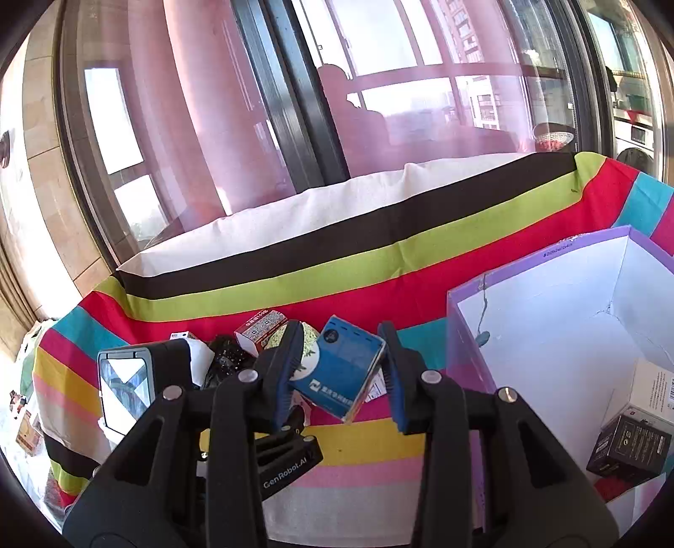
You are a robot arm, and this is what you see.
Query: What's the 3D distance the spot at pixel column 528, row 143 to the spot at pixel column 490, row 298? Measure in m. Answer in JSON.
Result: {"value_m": 0.386}
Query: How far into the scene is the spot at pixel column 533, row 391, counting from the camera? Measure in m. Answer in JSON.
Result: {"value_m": 0.154}
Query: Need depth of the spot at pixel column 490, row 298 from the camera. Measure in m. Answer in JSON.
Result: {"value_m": 0.161}
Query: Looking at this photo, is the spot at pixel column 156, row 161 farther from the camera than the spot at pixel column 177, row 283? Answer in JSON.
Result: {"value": true}
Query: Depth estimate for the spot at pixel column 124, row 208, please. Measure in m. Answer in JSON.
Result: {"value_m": 0.431}
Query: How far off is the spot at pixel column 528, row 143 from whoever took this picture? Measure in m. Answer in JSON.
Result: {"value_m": 0.343}
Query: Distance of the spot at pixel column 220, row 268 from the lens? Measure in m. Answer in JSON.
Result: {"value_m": 0.323}
